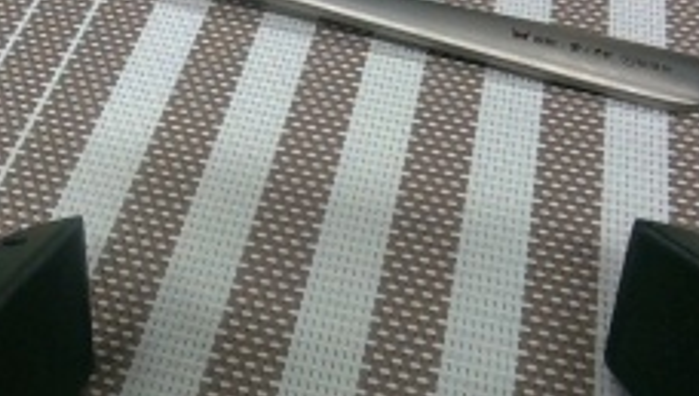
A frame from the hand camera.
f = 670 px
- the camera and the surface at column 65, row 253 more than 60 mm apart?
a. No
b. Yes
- b.
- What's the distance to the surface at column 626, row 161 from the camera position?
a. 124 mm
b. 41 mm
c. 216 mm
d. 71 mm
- a.
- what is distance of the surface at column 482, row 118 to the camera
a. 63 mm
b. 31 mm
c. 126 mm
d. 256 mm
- c.
